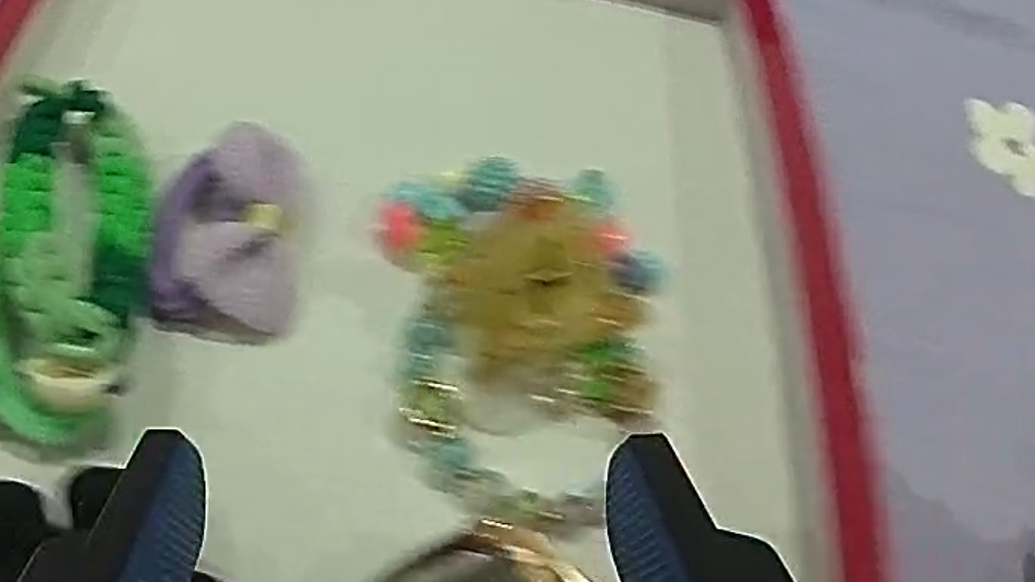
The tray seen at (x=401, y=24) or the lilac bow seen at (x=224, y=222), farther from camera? Probably the tray.
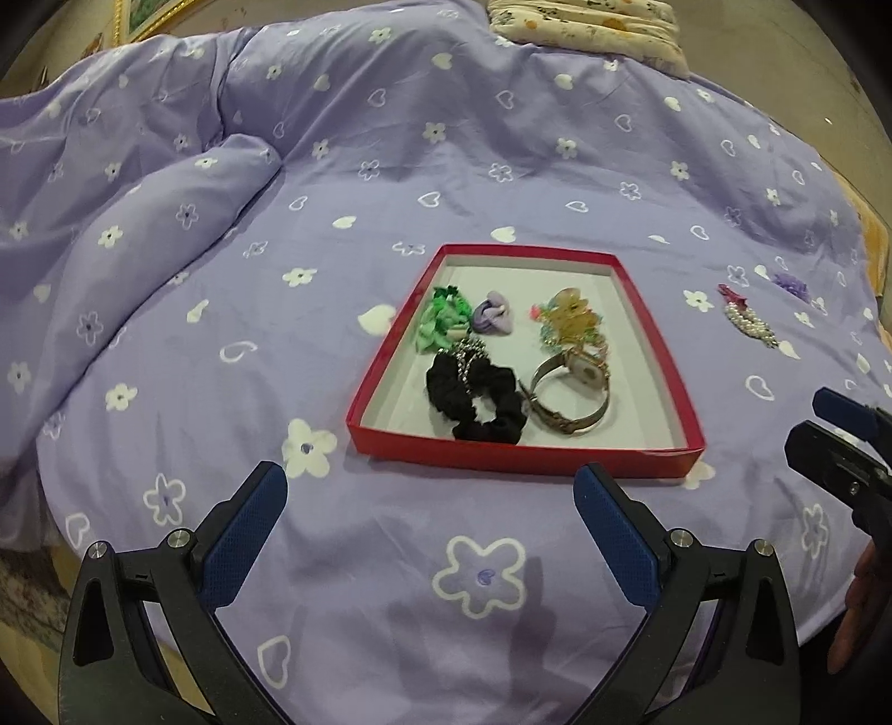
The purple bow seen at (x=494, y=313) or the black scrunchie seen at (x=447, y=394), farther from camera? Probably the purple bow.
